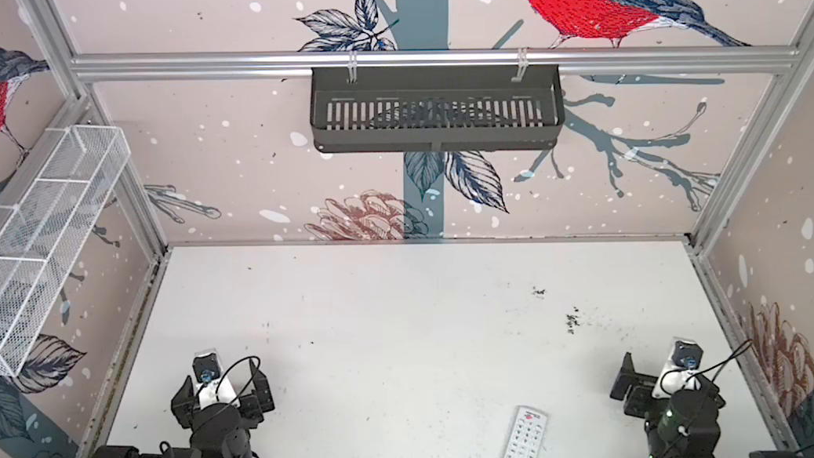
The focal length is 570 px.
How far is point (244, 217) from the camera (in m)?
1.253
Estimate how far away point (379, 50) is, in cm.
98.3
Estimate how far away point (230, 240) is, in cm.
128.3
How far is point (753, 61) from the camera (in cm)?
94.9
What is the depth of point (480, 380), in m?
1.030
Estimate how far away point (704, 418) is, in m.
0.699
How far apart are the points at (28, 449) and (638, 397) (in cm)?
93.4
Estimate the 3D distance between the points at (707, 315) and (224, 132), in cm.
100.8
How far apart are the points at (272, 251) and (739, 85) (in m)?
0.958
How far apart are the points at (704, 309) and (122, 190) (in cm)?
119.4
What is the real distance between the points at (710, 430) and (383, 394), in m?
0.520
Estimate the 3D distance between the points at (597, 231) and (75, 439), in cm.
112.3
